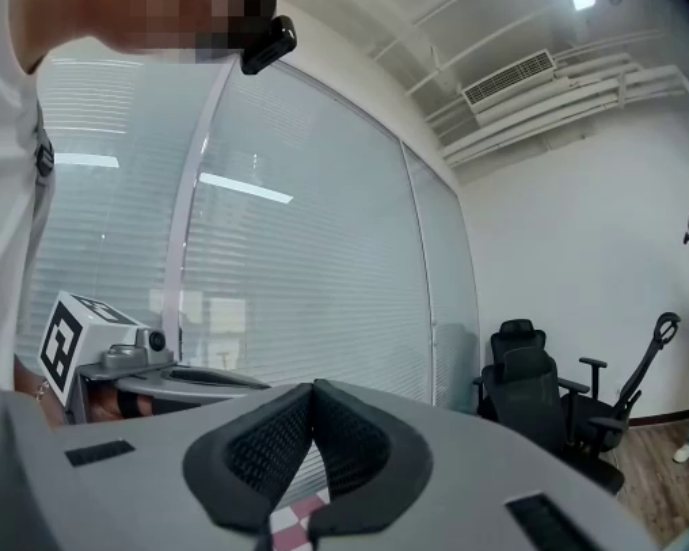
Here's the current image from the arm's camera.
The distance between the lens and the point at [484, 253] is 184.1 centimetres.
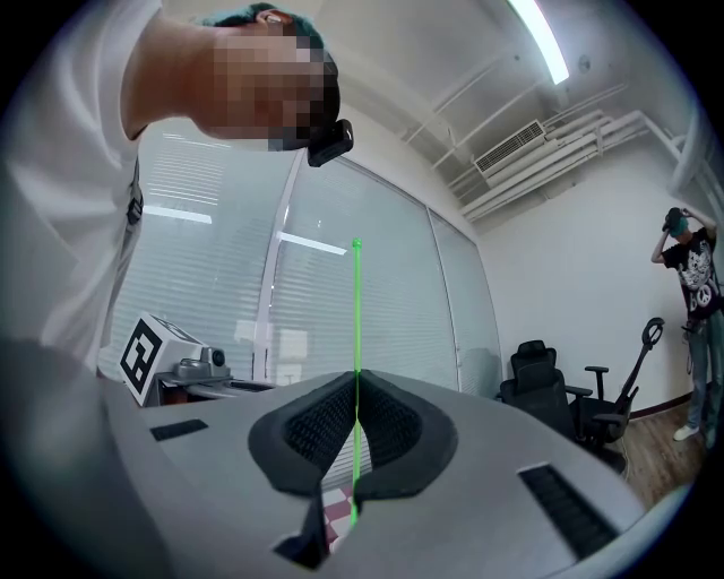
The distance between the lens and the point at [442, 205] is 158.4 centimetres.
